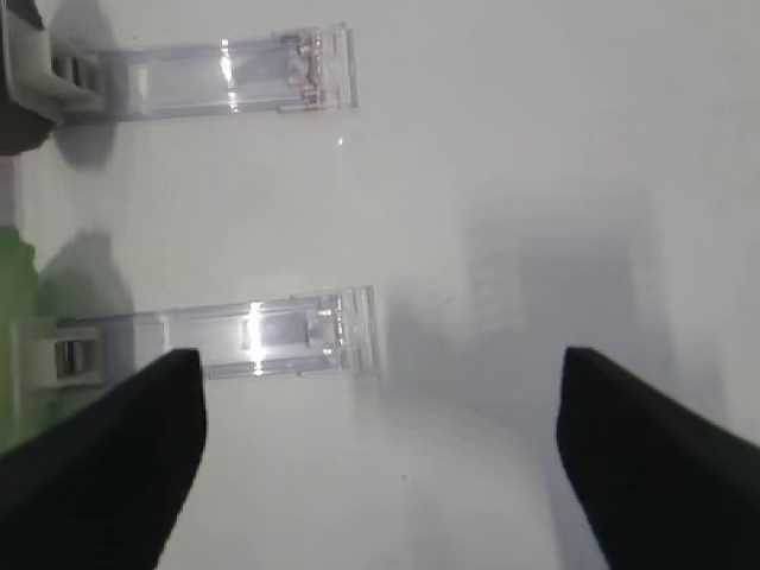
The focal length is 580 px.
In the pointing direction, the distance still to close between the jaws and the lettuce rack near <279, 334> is 14 cm.
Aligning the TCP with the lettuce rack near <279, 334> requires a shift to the left.
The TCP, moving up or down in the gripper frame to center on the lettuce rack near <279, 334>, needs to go 6 cm down.
